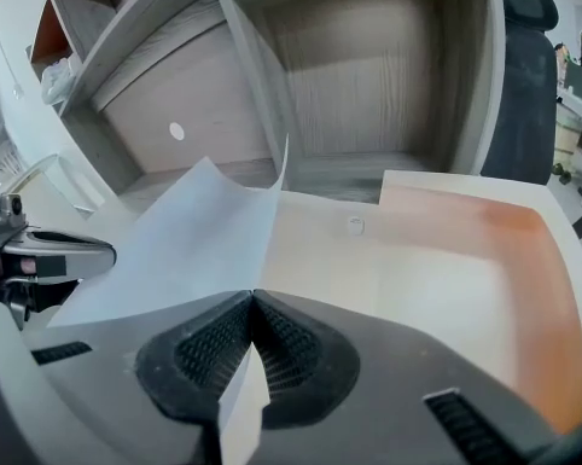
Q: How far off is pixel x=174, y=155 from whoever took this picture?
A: Around 0.415 m
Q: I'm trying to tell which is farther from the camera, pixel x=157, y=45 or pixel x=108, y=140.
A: Pixel x=108, y=140
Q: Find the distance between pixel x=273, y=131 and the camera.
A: Around 0.193 m
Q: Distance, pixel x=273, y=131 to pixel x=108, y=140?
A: Around 0.622 m
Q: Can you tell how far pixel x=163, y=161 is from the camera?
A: Around 0.442 m
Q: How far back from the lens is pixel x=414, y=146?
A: Around 0.289 m
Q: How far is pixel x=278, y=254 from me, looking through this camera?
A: Around 0.216 m
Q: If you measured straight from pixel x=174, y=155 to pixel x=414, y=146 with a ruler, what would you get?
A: Around 0.578 m
